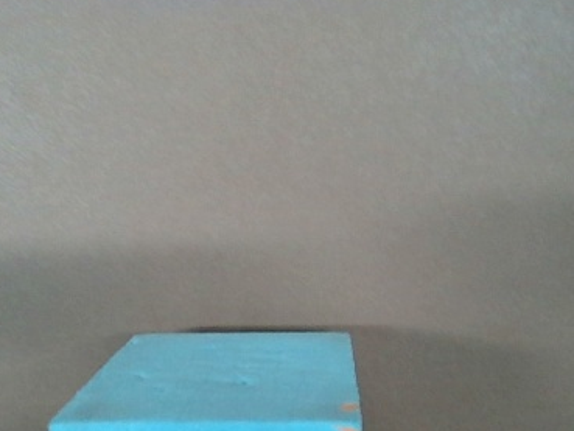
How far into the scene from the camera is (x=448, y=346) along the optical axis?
0.593ft

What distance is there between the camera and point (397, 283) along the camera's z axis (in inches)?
7.08

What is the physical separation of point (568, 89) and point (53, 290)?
0.533 feet

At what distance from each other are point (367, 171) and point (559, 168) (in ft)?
0.177

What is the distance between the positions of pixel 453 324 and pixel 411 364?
1.8 centimetres

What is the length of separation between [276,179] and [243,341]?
4.9cm

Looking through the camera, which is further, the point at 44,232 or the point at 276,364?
the point at 44,232

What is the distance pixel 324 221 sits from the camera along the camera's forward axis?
17.9cm

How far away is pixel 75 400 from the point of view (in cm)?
12.0

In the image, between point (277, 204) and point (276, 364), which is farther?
point (277, 204)

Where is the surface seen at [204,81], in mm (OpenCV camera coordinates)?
(-24, -38, 178)

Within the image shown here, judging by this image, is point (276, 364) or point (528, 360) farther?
point (528, 360)

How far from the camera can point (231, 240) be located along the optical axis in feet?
0.594

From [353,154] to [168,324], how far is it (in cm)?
7.6

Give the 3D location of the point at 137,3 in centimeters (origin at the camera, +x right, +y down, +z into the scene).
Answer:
(-4.3, -6.0, 17.7)

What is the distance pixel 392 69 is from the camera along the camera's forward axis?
175mm

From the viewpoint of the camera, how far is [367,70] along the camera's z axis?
0.577 ft

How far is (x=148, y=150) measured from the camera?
0.591 feet

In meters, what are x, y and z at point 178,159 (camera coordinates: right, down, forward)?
(-0.032, -0.016, 0.180)

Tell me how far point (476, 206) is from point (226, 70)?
0.082 meters

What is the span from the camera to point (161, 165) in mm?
180
